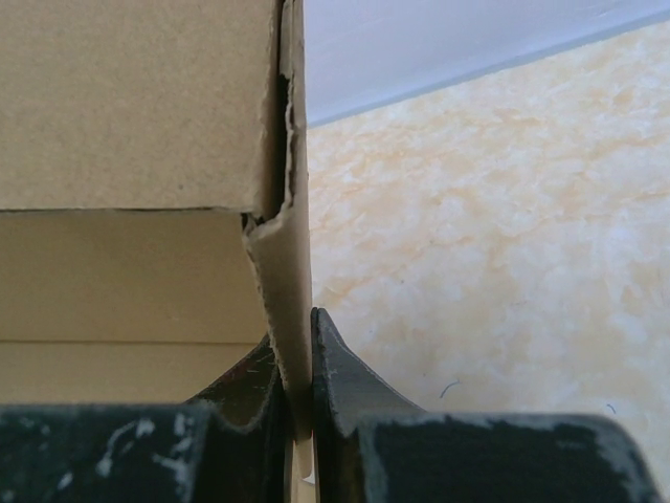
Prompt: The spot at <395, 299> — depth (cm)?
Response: 42.0 cm, roughly.

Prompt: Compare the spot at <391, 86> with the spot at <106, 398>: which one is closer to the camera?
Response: The spot at <106, 398> is closest.

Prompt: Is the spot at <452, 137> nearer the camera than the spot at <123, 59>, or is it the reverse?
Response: The spot at <123, 59>, by the look of it.

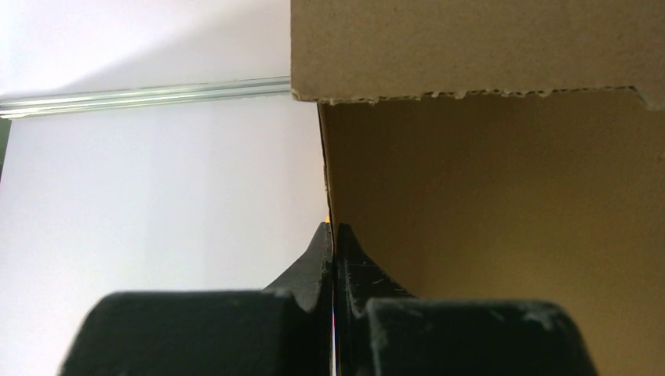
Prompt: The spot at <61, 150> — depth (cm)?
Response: 76.5 cm, roughly.

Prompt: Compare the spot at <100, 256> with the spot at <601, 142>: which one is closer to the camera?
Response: The spot at <601, 142> is closest.

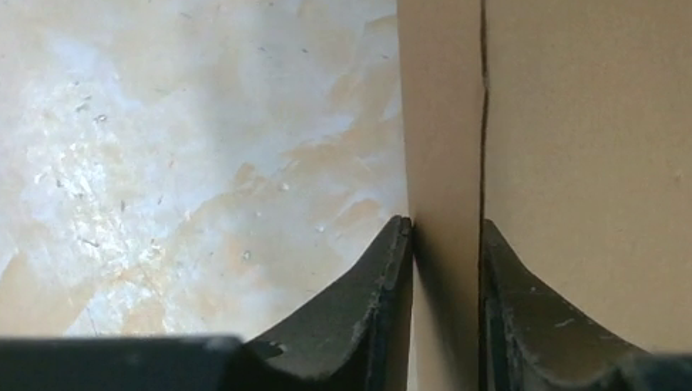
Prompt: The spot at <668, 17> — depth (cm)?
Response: 17.1 cm, roughly.

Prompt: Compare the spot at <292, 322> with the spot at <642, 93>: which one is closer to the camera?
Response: The spot at <292, 322> is closest.

